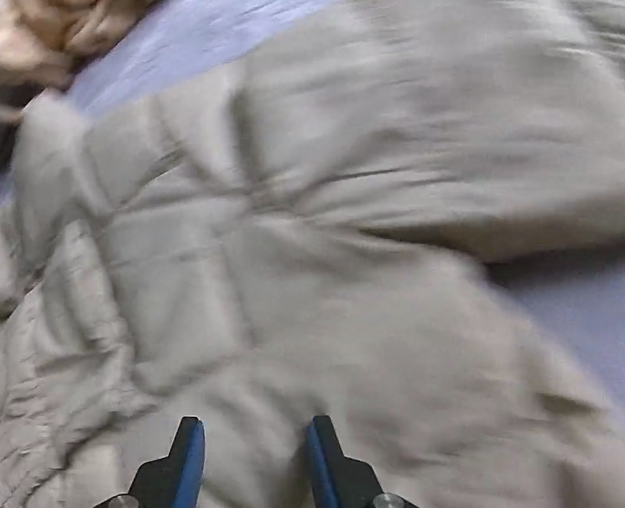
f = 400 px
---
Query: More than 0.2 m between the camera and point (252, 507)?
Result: no
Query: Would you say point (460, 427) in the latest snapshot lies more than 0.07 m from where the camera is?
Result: yes
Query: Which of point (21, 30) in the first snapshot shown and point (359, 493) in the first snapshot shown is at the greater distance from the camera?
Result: point (21, 30) in the first snapshot shown
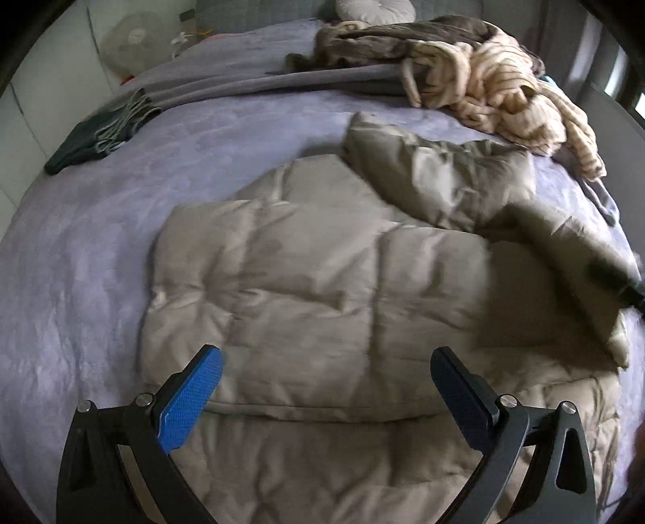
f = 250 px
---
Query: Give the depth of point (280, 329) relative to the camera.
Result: ~0.151 m
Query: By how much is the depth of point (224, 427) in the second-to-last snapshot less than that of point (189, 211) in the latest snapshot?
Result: 0.047 m
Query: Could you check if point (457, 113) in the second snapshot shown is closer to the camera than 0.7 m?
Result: yes
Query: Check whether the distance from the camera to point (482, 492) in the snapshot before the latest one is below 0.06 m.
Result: no
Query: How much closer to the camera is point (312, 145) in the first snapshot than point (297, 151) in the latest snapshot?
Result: 0.117 m
